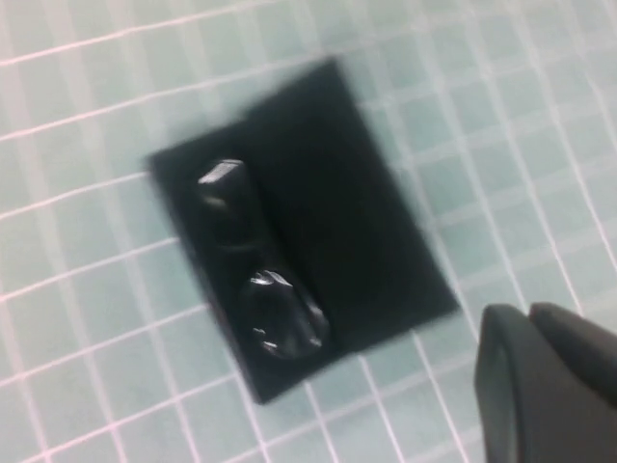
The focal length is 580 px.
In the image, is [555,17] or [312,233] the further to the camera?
[555,17]

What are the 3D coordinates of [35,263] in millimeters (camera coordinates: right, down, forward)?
(-174, 13, 378)

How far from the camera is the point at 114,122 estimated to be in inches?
15.81

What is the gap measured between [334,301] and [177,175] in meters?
0.13

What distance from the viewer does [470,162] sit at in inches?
17.32

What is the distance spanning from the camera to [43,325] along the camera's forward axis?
0.37 meters

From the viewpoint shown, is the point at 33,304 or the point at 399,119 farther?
the point at 399,119

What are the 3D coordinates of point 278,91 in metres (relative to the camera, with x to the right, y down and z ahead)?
(-0.021, -0.110, 0.423)

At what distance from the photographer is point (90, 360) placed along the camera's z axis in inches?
14.73

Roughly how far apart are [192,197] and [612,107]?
1.108 ft

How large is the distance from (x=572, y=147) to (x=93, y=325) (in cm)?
37.2

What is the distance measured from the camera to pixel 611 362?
0.09 meters

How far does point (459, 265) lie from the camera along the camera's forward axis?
42.6 centimetres

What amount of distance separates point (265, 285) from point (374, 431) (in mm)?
130

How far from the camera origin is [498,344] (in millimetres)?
99

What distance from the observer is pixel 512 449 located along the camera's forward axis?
62 millimetres

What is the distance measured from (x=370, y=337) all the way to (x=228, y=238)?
0.357 ft

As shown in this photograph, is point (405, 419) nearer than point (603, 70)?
Yes

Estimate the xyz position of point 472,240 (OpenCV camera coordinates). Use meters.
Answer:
(0.122, -0.002, 0.431)

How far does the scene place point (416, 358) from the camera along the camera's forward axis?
41.0 cm
